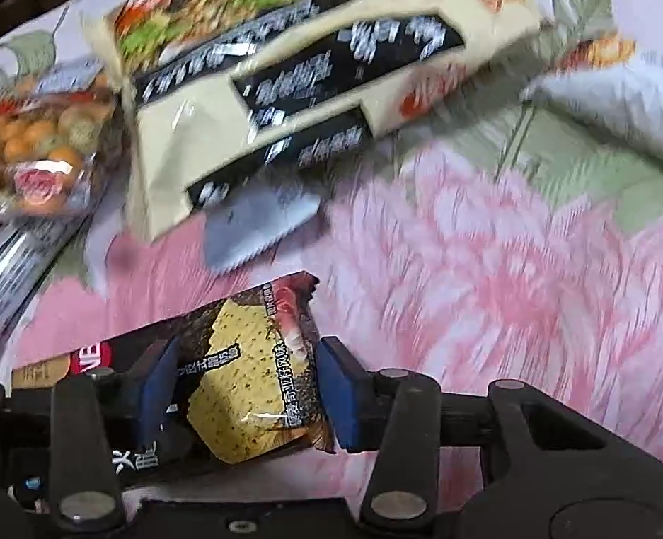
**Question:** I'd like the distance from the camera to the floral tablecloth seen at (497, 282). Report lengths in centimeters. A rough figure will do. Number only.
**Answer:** 16

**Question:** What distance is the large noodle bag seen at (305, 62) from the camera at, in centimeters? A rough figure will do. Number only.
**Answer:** 16

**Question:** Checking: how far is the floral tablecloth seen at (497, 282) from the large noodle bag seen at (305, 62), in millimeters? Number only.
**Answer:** 92

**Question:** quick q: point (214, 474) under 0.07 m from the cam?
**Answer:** no

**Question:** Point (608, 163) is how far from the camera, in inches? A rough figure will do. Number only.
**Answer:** 6

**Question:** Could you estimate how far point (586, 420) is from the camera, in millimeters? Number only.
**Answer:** 81

